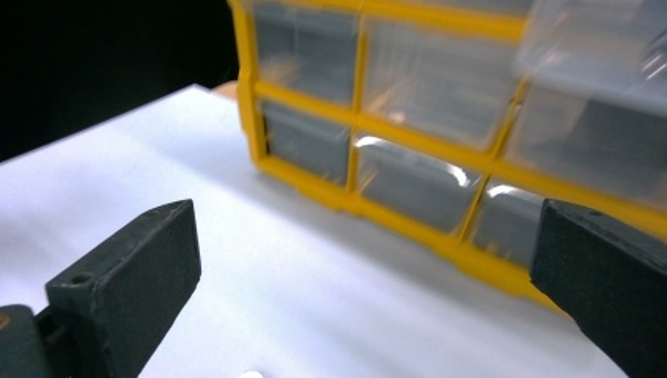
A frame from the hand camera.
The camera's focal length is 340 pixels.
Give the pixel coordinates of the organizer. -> (439, 134)
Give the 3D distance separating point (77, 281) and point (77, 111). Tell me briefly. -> They're about 1.551 m apart.
